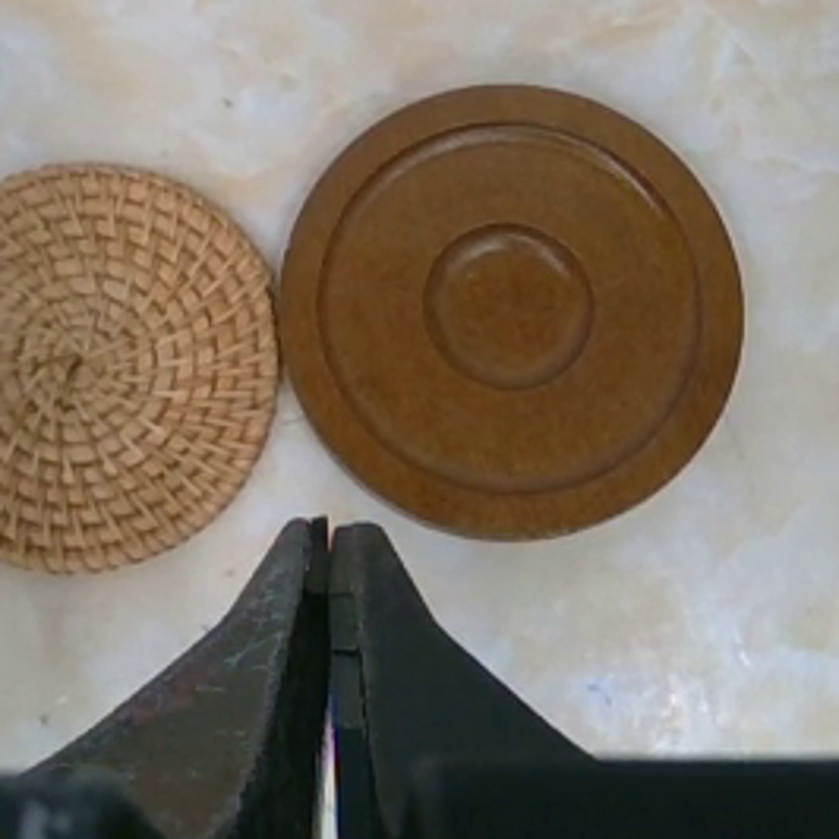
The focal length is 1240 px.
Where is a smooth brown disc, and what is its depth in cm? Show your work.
Location: (509, 279)
Opposite edges: (349, 149), (674, 474)
Apparent span = √((674 - 349)² + (474 - 149)²) = 460 px
Real span ≈ 10.8 cm
Depth = focal length × real span / apparent span = 1240 × 10.8 / 460 = 29.1 cm
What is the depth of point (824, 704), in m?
0.287
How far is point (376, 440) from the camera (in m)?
0.287
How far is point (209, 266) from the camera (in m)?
0.298
